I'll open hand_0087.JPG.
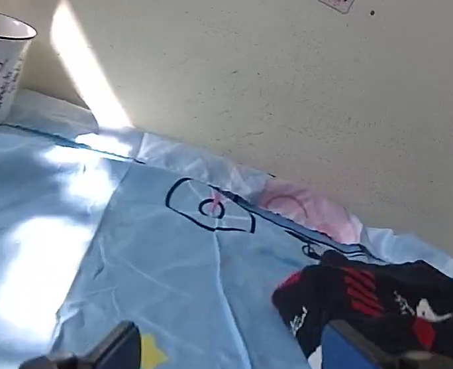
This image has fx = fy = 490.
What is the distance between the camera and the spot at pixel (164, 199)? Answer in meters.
0.399
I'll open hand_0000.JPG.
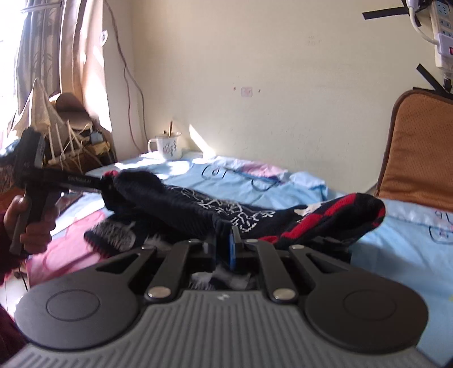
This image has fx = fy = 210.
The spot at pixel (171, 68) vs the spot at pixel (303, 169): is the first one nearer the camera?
No.
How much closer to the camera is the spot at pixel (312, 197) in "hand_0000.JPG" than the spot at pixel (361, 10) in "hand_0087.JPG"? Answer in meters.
0.065
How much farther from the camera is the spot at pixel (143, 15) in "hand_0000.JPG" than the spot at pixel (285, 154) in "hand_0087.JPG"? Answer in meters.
0.125
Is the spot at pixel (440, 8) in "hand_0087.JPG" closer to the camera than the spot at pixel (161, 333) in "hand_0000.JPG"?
No.
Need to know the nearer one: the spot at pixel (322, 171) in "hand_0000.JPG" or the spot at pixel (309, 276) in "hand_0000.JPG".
spot at pixel (309, 276) in "hand_0000.JPG"
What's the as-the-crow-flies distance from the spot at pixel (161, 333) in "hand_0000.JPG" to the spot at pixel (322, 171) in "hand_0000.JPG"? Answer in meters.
0.504
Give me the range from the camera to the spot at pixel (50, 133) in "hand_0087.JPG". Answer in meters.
0.421
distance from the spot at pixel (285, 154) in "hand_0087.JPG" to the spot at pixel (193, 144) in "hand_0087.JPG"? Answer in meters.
0.095
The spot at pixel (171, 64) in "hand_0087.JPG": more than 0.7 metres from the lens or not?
No.
